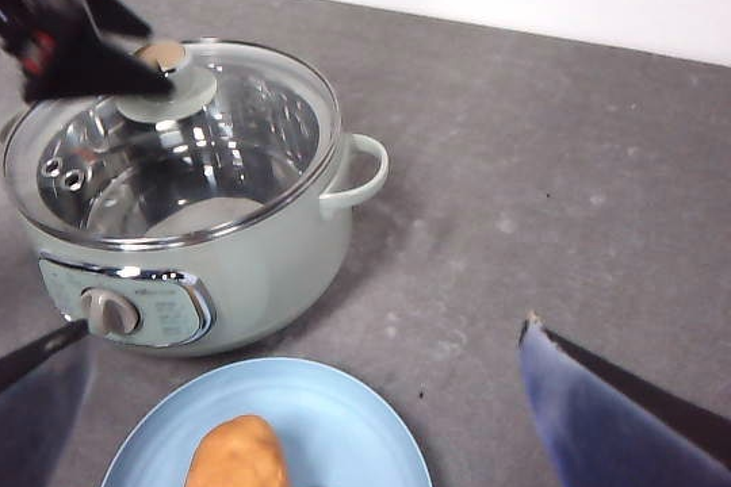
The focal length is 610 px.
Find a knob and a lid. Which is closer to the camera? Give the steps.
Knob: at (110, 314), depth ≈ 38.8 cm
Lid: at (106, 172), depth ≈ 49.1 cm
Comparison: 38.8 < 49.1
Answer: knob
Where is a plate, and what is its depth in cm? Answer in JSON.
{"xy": [349, 449], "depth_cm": 39.8}
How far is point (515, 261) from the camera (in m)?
0.503
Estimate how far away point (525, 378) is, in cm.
10.5
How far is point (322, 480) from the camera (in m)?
0.386
